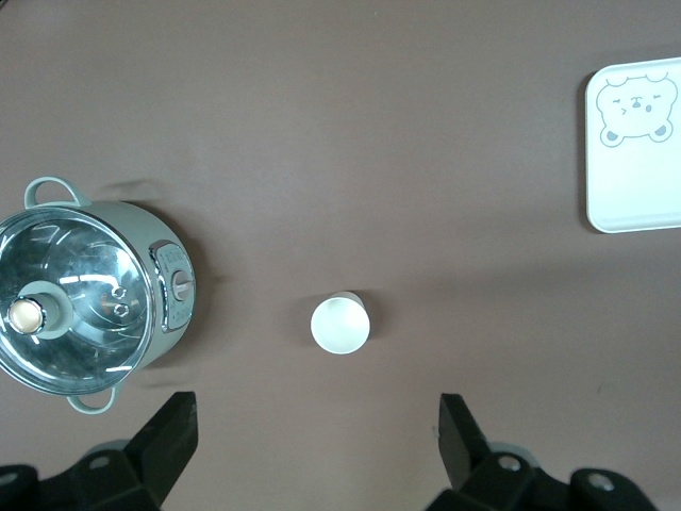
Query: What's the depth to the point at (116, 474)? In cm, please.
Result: 10.0 cm
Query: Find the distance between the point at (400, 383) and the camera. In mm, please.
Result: 633 mm
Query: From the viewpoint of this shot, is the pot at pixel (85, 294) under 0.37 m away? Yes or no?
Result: no
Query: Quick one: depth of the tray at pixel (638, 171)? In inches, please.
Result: 22.1 in
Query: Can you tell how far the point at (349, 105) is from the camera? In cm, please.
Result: 57.9 cm
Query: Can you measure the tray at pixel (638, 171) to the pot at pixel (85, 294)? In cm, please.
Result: 77.0 cm
